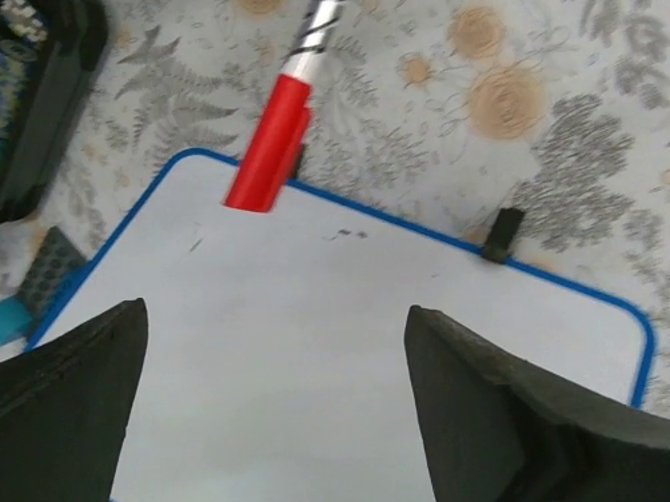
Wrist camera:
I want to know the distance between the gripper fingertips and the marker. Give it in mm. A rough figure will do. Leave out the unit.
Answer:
49
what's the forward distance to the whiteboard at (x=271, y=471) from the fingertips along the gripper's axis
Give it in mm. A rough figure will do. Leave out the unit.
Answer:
13
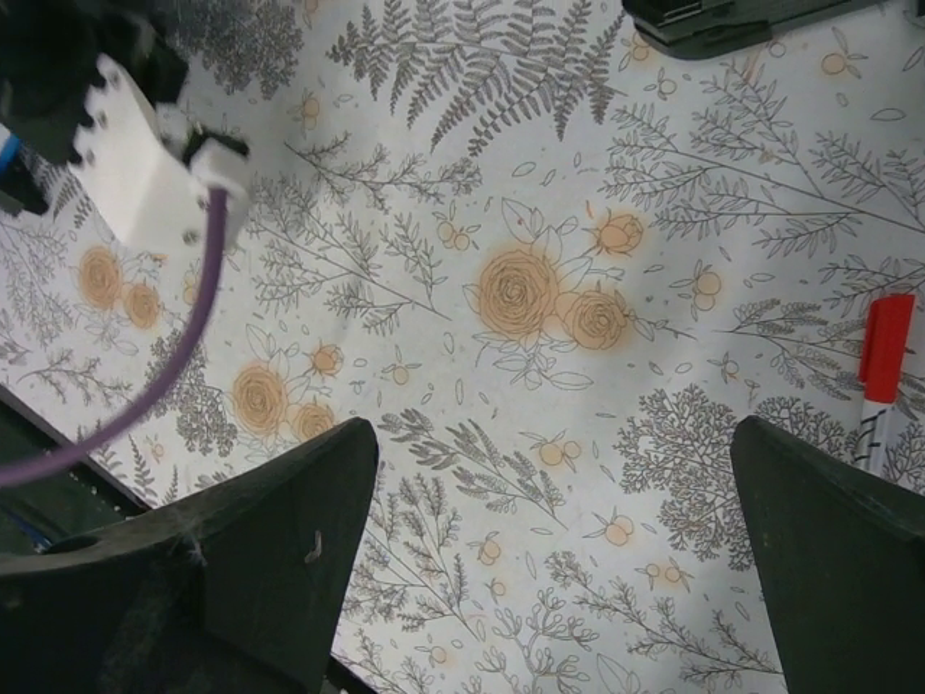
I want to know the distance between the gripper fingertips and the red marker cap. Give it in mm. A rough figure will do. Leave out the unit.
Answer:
156
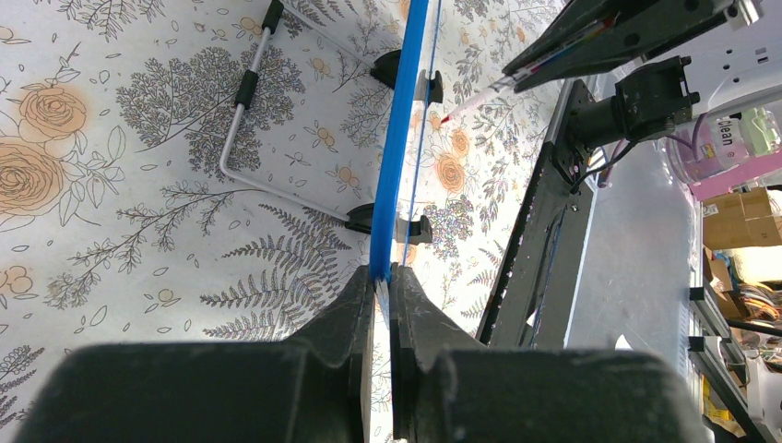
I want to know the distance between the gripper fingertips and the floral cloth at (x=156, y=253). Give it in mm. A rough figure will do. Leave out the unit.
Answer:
157
